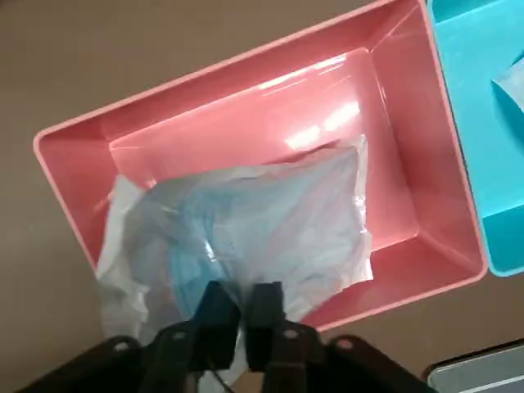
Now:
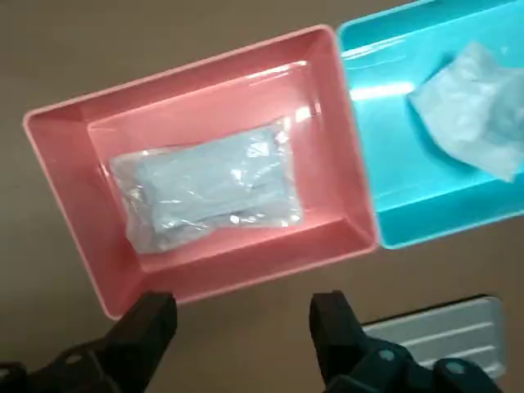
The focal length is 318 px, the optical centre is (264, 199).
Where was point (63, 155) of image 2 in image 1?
[82, 183]
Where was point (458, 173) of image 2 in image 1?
out of view
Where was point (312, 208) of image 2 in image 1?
[378, 228]
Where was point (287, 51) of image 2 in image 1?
[351, 35]
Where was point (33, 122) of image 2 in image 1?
[45, 144]
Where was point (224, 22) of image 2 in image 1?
[265, 10]
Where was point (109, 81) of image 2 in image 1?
[132, 91]
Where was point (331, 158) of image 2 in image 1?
[401, 165]
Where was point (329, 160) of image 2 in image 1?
[399, 167]
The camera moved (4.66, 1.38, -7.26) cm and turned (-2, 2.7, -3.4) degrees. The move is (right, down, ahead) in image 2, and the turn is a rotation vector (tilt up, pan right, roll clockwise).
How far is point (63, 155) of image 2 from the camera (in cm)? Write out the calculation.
In image 1: (82, 183)
Lens distortion: small
With the camera's turn undone = (82, 183) rotated by (2, -2.7, 3.4) degrees = (63, 160)
Shift in y = 160 - 155 = 5 px, too small to triangulate
Depth: about 35.3 cm
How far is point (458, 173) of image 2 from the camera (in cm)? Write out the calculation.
In image 1: out of view, so can't triangulate
Depth: about 43.4 cm
